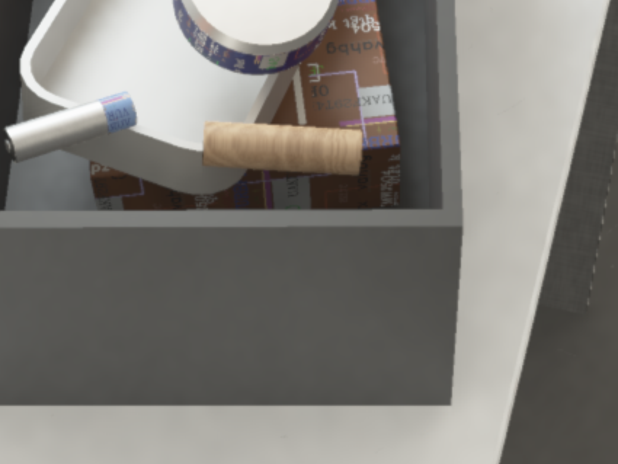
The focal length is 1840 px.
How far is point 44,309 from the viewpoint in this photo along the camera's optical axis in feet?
2.956

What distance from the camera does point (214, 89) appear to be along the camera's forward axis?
1001 mm

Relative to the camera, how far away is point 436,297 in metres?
0.886

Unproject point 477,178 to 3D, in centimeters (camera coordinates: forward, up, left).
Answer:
(105.7, 3.1, -9.7)

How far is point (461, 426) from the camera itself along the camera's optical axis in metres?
0.969

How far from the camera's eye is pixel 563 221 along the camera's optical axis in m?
1.848

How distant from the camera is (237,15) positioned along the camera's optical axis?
93.7cm

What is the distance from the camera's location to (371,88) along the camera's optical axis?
3.343 feet

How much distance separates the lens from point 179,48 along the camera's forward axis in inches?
40.02

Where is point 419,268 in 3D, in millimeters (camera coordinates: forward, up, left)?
(865, -17, -52)
